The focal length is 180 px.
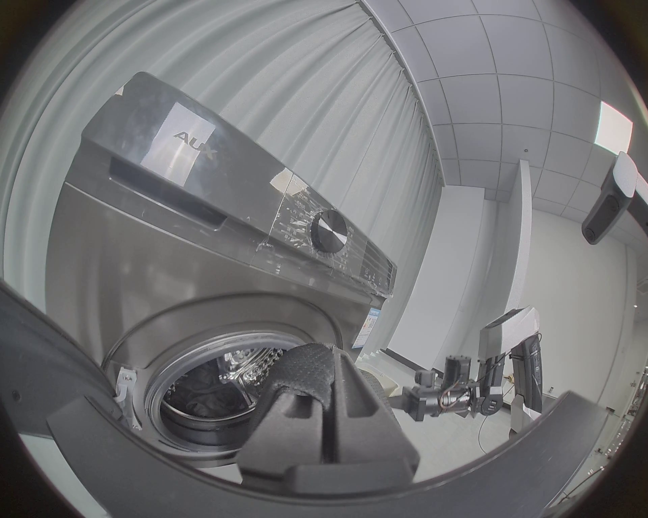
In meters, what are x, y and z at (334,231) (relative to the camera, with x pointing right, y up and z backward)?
(0.016, 0.037, -0.239)

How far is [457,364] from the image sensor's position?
238 mm

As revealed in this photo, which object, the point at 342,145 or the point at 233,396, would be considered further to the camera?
the point at 342,145

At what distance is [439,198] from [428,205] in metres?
0.64

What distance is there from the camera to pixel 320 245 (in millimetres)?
228

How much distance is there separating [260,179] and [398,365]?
2.63 m

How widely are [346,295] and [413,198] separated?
6.068ft

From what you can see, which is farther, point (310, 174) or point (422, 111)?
point (422, 111)

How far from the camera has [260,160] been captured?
0.549 feet

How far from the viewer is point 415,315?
227.2 cm

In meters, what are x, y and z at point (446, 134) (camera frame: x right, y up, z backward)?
(1.582, 1.613, -1.665)

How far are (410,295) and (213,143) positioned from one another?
2727 mm

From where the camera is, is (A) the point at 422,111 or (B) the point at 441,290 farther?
(B) the point at 441,290

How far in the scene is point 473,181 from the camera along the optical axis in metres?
2.11

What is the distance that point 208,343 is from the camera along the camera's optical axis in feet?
0.58

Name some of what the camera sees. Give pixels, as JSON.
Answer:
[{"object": "pinched cloth", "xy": [304, 367]}]

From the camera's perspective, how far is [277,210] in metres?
0.19

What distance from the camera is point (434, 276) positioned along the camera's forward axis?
227.9cm
